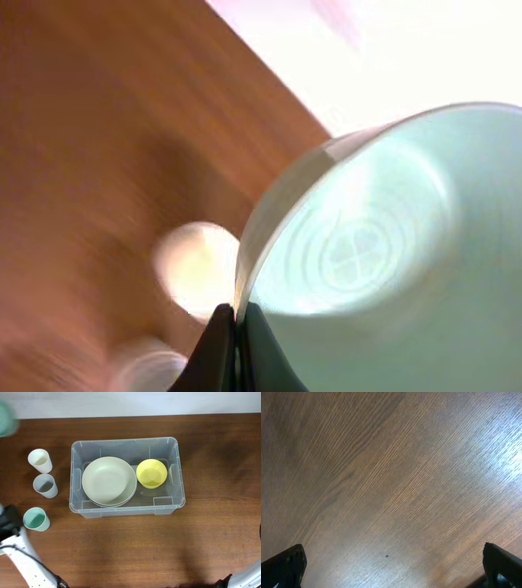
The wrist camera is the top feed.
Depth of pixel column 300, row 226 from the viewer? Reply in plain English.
5.0 in from the camera.

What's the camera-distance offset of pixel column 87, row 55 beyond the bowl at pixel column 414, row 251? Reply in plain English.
Approximately 8.0 in.

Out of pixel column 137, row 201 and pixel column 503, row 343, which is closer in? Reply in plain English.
pixel column 503, row 343

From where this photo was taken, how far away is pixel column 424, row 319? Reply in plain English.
Estimated at 5.8 in.

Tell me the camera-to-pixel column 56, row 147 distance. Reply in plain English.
Estimated at 13.0 in.

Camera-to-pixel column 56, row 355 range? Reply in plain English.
It's about 12.6 in away.

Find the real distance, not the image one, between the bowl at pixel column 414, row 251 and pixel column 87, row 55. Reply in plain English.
About 14.0 in apart.

